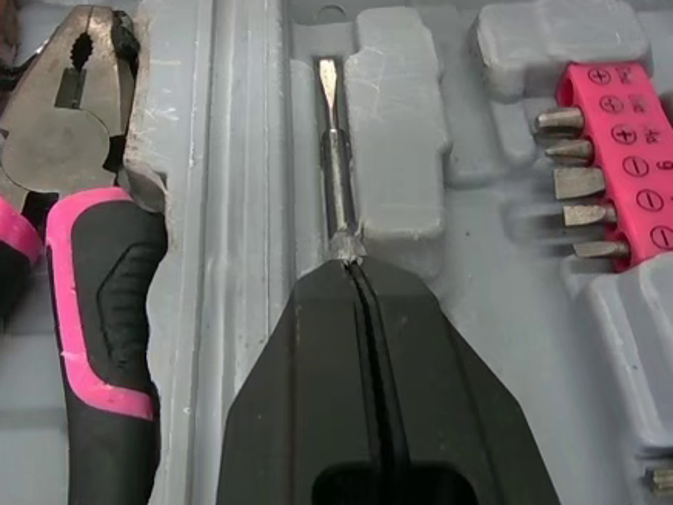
**Question:** Depth reading at the slim screwdriver blade at (334,151)? Roughly is fine. Say it as you would aloud.
**Answer:** Twelve centimetres.

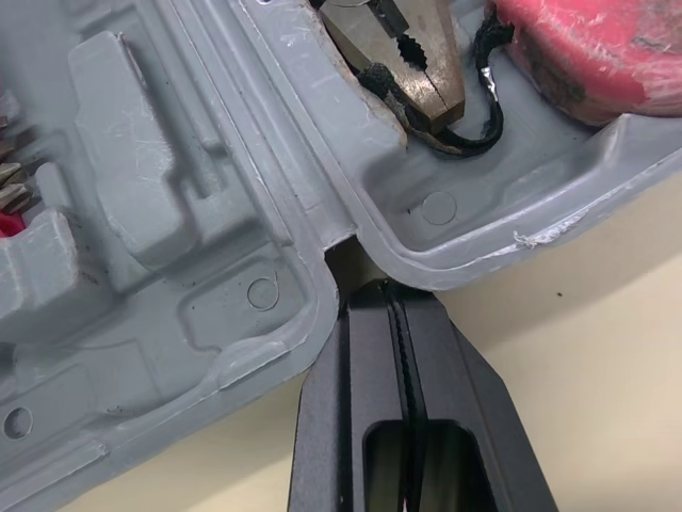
**Question:** Depth reading at the tape measure at (597,53)? Roughly is fine. Say it as you would aloud.
**Answer:** Eight centimetres.

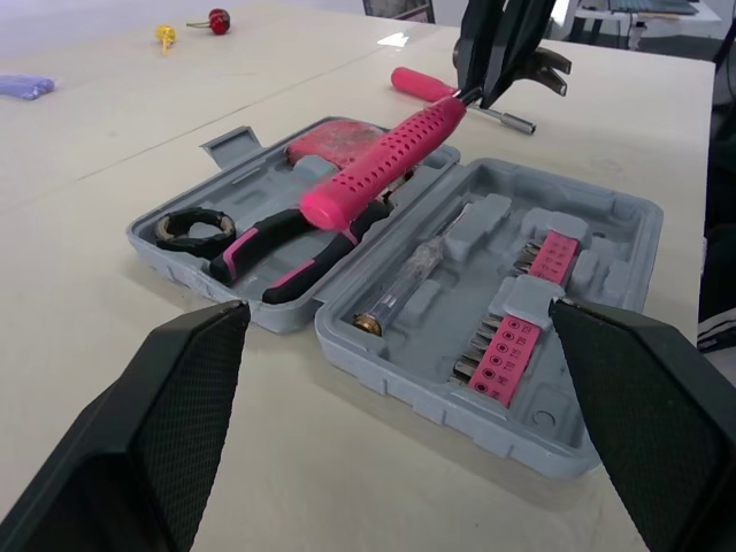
**Question:** Depth reading at the pink-handled screwdriver at (420,84)? Roughly is fine. Say it as you would aloud.
**Answer:** Forty-six centimetres.

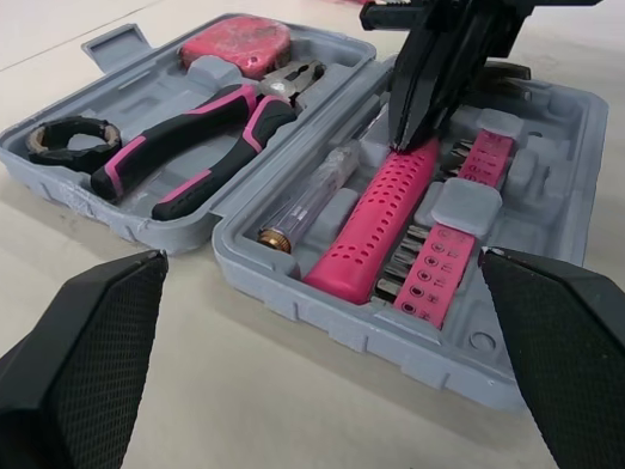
**Question:** Depth reading at the spot at (461,382)? Roughly is fine. Say it as you would aloud.
**Answer:** Fourteen centimetres.

